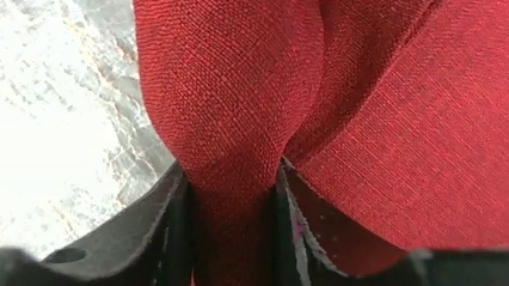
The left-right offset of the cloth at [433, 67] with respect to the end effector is 6.9 centimetres right.
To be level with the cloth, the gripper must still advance 3.0 centimetres.
